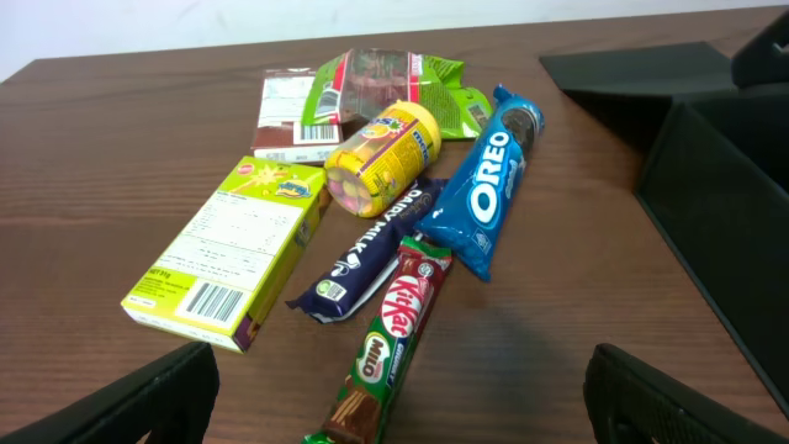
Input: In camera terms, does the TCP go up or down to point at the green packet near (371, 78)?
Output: up
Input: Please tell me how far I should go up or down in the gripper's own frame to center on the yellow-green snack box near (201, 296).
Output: down: 7.3 cm
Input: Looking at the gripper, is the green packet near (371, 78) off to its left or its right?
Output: left
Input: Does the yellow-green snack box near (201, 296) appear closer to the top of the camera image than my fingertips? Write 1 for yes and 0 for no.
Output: 1
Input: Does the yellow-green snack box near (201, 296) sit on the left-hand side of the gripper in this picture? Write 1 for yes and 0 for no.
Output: 1
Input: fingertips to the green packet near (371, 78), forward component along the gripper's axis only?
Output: 34.7 cm
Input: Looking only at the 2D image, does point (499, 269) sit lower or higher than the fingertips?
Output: higher
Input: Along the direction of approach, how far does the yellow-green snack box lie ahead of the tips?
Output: 12.4 cm
